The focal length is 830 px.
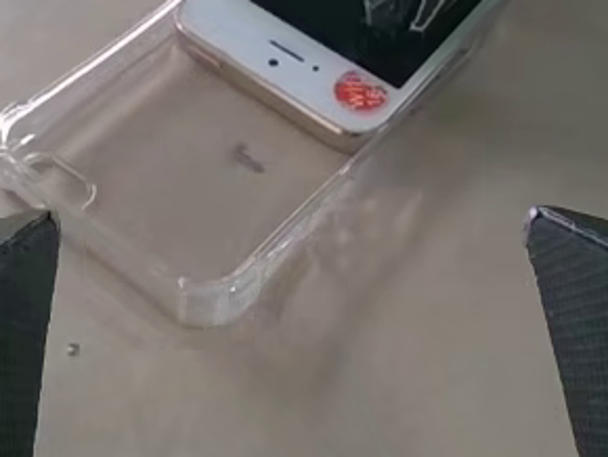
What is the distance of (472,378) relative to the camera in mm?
149

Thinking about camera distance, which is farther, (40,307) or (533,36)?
(533,36)

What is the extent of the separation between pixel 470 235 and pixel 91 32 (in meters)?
0.095

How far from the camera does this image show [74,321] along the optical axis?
142 mm

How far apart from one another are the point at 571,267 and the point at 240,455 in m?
0.063

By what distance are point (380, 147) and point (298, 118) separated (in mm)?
19

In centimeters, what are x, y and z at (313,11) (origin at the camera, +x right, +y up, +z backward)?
(0.2, 4.8, -18.2)

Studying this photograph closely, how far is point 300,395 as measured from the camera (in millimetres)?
142

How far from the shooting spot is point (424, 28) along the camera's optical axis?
0.591 feet

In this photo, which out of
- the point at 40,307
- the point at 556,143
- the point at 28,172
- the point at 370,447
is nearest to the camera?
the point at 40,307

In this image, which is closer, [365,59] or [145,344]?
[145,344]

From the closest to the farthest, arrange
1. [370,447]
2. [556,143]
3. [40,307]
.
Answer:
1. [40,307]
2. [370,447]
3. [556,143]

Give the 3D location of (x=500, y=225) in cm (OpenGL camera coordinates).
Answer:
(3.9, 0.1, -17.1)

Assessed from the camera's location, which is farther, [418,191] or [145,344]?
[418,191]

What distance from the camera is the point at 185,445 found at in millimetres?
133

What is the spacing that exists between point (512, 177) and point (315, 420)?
7.2cm

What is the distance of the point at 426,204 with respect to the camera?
0.171 metres

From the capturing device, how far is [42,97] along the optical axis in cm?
17.2

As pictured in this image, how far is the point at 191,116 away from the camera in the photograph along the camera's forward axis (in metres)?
0.175

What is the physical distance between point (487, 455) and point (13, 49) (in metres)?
0.128

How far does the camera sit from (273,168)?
0.558 feet

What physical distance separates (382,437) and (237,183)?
57mm

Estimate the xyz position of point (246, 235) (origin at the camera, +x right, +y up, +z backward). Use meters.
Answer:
(-0.011, -0.001, -0.159)
